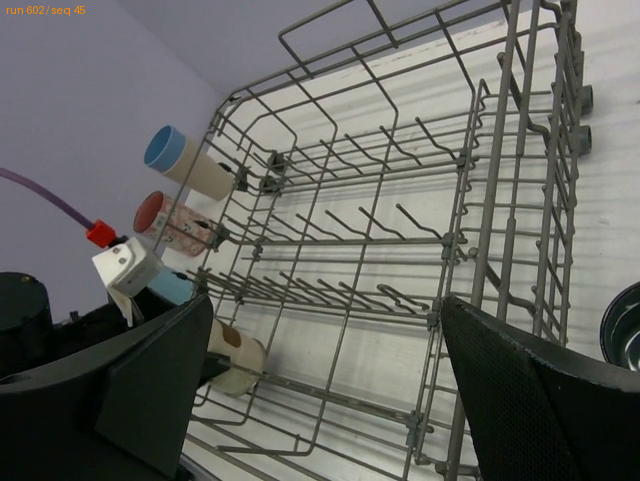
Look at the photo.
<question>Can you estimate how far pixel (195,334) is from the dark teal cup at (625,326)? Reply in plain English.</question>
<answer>roughly 32.8 centimeters</answer>
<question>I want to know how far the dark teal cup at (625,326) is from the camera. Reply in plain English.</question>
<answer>30.3 centimeters.</answer>
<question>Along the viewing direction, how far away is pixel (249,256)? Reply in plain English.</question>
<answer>65.9 centimeters or so.</answer>
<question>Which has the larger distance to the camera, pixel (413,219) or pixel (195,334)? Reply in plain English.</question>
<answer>Pixel (413,219), I'd say.</answer>
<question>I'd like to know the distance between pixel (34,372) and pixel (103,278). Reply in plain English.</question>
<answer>~29.6 centimeters</answer>
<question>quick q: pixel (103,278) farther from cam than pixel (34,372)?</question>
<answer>yes</answer>
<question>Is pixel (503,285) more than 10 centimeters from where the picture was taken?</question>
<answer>yes</answer>
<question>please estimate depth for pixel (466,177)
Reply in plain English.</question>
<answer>It's roughly 44.9 centimeters from the lens.</answer>
